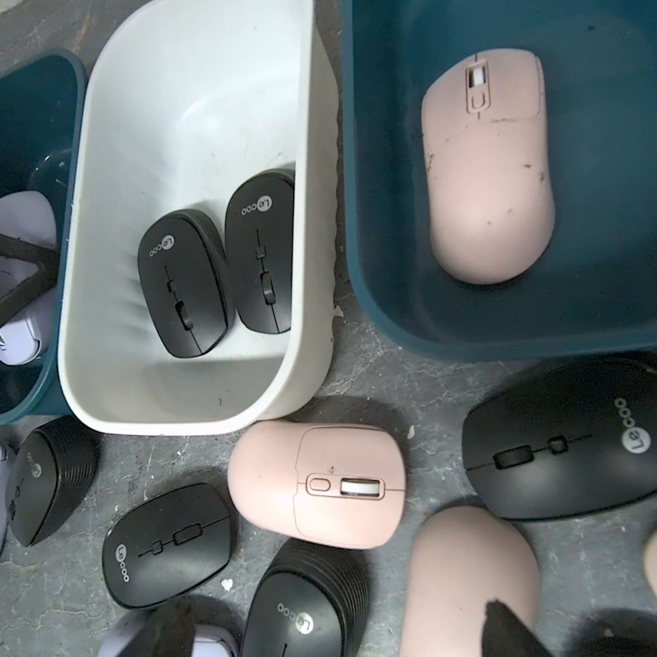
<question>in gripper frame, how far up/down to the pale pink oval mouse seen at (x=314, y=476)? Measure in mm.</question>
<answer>Down: 47 mm.</answer>
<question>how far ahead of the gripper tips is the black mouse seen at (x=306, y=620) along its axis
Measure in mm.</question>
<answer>~73 mm.</answer>
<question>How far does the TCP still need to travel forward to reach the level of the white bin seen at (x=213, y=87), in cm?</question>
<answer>~29.1 cm.</answer>
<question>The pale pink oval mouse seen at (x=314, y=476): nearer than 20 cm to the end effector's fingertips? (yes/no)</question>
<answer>Yes.</answer>
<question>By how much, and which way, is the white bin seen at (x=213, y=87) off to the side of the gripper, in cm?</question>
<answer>Left: 9.3 cm.</answer>
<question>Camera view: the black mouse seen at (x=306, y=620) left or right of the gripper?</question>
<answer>Left.</answer>
